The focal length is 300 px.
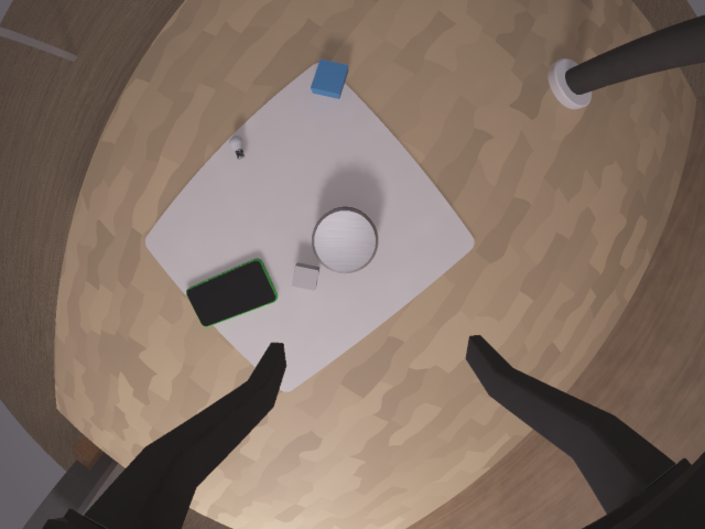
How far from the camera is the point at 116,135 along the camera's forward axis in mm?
358

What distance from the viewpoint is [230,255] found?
407 mm

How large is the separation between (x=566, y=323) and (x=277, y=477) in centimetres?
67.3

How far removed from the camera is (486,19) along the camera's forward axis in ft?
1.073

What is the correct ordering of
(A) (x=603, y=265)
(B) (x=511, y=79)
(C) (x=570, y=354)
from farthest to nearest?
(C) (x=570, y=354) > (A) (x=603, y=265) > (B) (x=511, y=79)

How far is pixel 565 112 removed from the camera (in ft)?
1.187

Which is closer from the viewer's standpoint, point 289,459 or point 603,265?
point 603,265

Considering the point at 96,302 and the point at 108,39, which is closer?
the point at 96,302

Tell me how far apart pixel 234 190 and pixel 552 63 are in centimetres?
56.0

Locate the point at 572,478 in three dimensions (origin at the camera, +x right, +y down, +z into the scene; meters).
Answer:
(0.409, 0.399, 0.341)

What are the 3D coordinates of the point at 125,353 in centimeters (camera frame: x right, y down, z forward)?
(-45.0, 17.5, 44.9)

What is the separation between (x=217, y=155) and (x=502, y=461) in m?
0.823

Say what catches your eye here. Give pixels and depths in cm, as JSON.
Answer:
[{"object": "bulb", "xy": [237, 147], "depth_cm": 35.8}, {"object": "can", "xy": [345, 240], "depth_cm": 37.0}, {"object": "block", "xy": [305, 277], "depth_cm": 39.6}, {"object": "phone", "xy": [232, 293], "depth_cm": 41.2}]

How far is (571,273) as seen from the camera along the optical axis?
1.394 ft

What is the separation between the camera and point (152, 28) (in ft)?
3.202

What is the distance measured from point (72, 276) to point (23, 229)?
2.016 metres

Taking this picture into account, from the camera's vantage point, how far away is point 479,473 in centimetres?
53.4

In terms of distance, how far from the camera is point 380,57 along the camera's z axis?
348 millimetres
